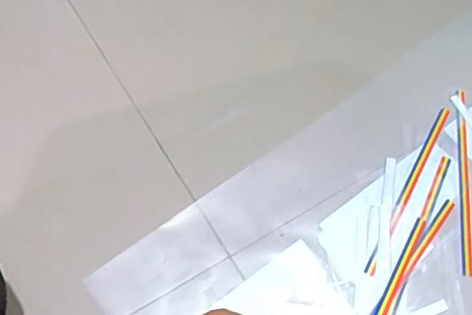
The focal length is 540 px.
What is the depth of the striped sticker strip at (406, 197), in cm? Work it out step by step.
Opposite edges: (446, 108), (368, 274)
Physical span ~ 19.4 cm
Span in the image = sqrt((446 - 368)**2 + (274 - 108)**2) = 183 px
Depth = focal length * physical span / span in the image = 540 * 19.4 / 183 = 57.2 cm
